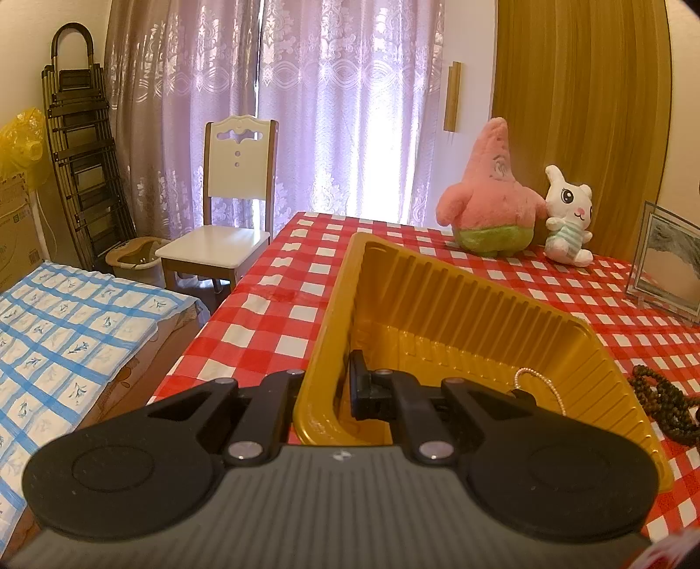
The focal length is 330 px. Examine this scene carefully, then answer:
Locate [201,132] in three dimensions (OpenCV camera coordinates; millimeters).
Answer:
(-697, -721, 1406)

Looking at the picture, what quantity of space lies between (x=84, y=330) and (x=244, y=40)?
4.476 feet

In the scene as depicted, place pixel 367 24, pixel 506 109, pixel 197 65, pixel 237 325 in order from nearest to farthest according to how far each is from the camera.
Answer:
pixel 237 325 < pixel 506 109 < pixel 367 24 < pixel 197 65

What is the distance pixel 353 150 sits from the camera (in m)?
1.400

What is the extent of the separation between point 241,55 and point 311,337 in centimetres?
147.9

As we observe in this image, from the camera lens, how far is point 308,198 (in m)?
1.505

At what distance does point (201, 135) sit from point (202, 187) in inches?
10.45

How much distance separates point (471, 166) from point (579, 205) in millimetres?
229

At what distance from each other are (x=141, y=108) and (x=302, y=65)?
3.128 ft

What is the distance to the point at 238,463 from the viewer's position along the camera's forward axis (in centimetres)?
5.3

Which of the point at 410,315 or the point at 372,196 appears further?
the point at 372,196

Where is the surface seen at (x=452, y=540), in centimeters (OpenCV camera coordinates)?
(1.7, 4.0, 3.6)

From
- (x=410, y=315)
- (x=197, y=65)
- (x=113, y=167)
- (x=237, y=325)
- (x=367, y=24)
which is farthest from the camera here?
(x=113, y=167)

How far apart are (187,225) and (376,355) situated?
170.5cm

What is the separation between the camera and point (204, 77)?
1.288 meters

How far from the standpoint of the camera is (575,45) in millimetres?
400

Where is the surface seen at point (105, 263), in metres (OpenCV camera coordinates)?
(-1.330, -0.079, 1.489)

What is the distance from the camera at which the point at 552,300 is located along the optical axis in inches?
16.46

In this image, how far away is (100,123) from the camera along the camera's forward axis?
4.670ft

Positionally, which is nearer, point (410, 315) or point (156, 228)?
point (410, 315)

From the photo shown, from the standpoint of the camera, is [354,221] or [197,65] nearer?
[354,221]

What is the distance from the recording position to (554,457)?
0.047 meters

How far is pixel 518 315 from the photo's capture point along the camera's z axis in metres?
0.267
